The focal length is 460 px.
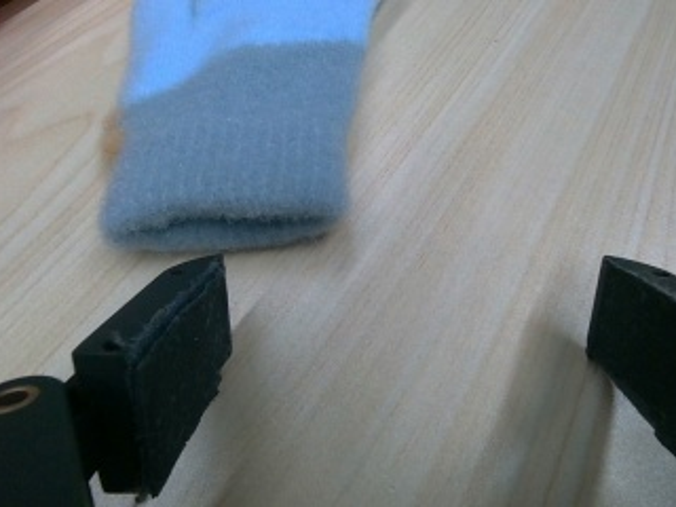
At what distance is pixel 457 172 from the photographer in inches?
4.86

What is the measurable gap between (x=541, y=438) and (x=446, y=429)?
1.9 cm

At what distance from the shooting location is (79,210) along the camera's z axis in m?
0.12

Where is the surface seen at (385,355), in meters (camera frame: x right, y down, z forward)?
(0.011, 0.023, 0.101)

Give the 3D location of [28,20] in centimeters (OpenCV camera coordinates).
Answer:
(-10.6, -8.0, 16.4)

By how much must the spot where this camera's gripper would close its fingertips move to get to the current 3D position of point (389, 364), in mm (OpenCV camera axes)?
(-6, 17, -12)

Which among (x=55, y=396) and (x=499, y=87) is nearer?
(x=55, y=396)

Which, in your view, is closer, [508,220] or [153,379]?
[153,379]

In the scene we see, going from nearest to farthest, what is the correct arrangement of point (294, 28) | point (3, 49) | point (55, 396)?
point (55, 396), point (294, 28), point (3, 49)

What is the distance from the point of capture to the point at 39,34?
160 mm

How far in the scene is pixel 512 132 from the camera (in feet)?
0.42

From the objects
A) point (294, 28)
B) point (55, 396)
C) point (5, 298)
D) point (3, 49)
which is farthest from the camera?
point (3, 49)

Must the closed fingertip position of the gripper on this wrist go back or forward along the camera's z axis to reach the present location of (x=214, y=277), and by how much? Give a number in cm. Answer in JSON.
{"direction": "back", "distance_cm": 2.8}

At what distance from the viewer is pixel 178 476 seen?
9.3cm

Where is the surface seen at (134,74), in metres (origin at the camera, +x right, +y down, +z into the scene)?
(-0.059, -0.052, 0.136)

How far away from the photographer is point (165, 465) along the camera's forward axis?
0.07 metres

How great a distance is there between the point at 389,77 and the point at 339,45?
19mm

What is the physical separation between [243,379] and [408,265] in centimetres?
4.6

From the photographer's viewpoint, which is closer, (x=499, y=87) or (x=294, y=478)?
(x=294, y=478)

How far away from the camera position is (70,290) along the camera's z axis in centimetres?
11.4

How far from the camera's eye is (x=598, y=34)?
14.7cm

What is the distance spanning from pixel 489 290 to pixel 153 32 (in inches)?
5.01

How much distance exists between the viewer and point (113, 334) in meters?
0.06

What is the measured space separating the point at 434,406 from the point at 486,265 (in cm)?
3.7

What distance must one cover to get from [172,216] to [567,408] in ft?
0.31

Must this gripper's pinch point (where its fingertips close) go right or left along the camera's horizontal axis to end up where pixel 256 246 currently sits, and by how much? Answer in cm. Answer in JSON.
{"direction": "left", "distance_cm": 3.8}

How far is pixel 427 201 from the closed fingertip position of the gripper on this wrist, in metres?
0.02
